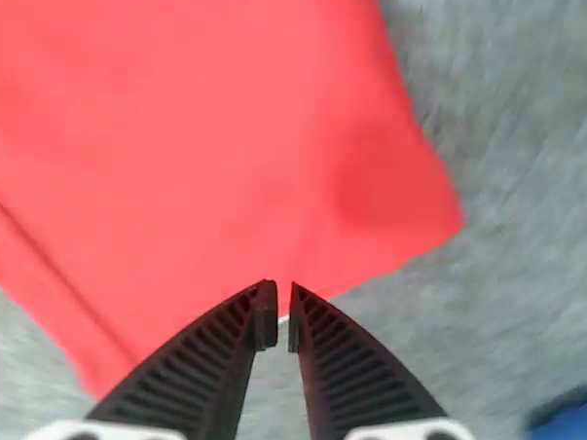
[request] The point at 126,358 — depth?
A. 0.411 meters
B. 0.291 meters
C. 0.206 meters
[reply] C. 0.206 meters
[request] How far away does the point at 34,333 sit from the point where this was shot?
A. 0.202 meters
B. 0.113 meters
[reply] A. 0.202 meters
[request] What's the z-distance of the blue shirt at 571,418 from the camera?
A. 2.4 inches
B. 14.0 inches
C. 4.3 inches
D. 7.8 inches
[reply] D. 7.8 inches
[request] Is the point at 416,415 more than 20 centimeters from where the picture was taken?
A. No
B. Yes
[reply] A. No
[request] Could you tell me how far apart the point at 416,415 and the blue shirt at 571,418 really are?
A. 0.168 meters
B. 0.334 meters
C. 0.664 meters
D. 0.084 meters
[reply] A. 0.168 meters
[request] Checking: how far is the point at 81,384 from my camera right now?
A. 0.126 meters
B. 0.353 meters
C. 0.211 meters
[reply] C. 0.211 meters
